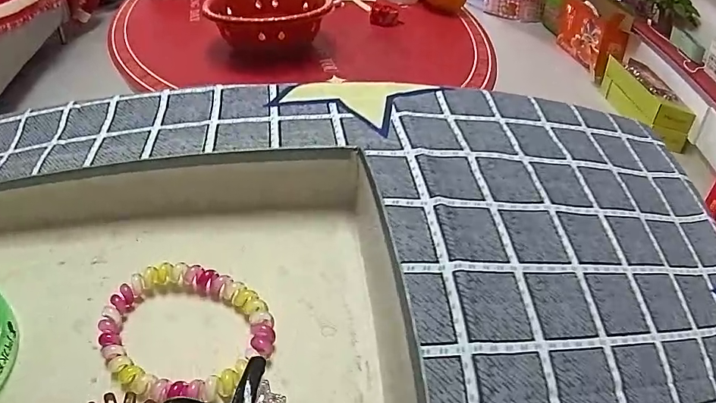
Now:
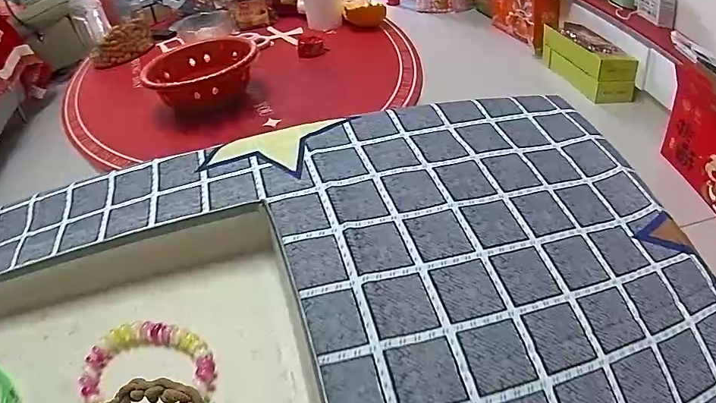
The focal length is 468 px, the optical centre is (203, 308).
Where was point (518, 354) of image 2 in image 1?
[606, 389]
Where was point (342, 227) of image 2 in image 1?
[433, 201]
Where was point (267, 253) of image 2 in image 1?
[348, 212]
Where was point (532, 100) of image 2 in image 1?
[625, 121]
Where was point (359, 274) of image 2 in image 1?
[451, 259]
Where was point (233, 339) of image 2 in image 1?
[298, 307]
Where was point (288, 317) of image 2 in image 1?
[369, 292]
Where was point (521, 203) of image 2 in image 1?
[615, 224]
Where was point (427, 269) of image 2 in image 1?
[522, 270]
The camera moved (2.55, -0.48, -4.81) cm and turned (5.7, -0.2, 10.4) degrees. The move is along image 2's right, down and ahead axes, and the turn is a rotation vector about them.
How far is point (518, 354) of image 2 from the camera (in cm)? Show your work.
In image 1: (606, 389)
Lens distortion: too large to triangulate
Depth ≈ 18.4 cm
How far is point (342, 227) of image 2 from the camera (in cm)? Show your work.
In image 1: (433, 201)
Lens distortion: too large to triangulate
Depth ≈ 26.6 cm
